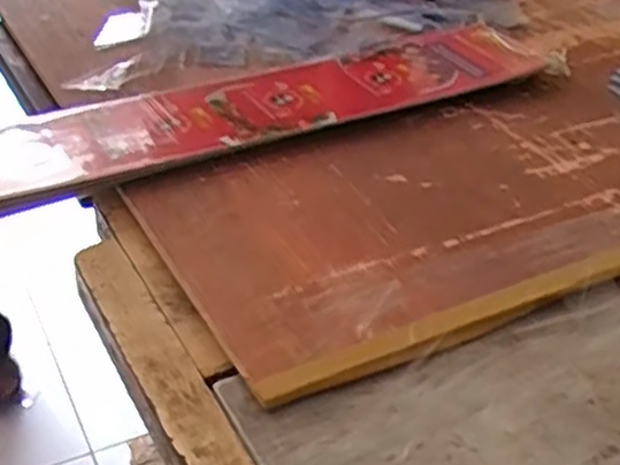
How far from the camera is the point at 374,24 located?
33.25 inches

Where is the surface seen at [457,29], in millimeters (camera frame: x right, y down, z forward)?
(160, -221, 868)

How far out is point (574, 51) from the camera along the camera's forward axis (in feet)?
2.92

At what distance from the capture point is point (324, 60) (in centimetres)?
78.6

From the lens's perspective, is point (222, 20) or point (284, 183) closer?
point (284, 183)

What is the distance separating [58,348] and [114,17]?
960mm

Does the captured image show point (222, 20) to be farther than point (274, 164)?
Yes

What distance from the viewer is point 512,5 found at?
100.5cm

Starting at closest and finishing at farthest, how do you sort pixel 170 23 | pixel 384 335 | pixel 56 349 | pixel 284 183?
1. pixel 384 335
2. pixel 284 183
3. pixel 170 23
4. pixel 56 349

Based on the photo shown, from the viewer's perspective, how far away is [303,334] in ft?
1.57

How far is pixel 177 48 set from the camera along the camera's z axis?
0.83 metres

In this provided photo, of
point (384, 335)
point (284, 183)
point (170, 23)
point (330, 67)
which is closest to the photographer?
point (384, 335)

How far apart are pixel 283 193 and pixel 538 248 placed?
19.2cm

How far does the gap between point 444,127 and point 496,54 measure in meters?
0.14

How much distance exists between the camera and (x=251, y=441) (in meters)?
0.43

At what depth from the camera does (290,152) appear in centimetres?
64.5

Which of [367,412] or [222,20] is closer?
[367,412]

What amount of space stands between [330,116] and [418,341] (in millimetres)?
254

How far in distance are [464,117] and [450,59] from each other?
9.3 centimetres

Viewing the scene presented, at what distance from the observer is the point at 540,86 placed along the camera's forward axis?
2.616ft

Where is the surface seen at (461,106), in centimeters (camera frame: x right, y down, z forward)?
(14.2, -11.8, 74.7)

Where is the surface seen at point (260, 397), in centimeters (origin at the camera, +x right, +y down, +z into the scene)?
(-2.8, 9.3, 44.6)

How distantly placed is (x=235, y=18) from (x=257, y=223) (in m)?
0.40
